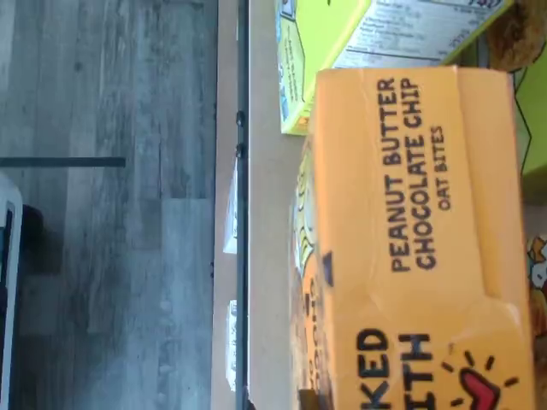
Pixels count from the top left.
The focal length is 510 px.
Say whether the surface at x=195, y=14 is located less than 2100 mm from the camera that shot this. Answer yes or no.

Yes

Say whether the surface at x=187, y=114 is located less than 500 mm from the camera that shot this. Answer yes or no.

No

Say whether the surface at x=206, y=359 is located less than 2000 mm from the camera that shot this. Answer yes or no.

Yes

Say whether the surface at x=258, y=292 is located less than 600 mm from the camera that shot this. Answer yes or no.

Yes

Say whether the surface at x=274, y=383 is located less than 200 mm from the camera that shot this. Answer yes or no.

No

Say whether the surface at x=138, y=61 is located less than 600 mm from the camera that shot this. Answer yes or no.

No

